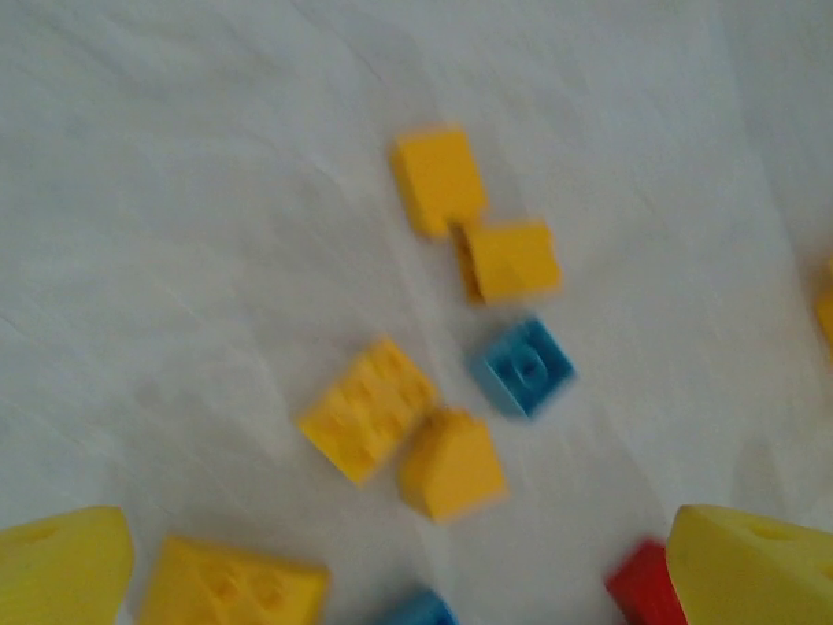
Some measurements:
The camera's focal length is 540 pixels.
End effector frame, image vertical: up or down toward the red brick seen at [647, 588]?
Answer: In the picture, down.
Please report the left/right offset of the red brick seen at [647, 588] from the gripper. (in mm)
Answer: 108 mm to the right, roughly.
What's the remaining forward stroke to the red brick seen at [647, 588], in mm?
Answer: About 88 mm along the axis.
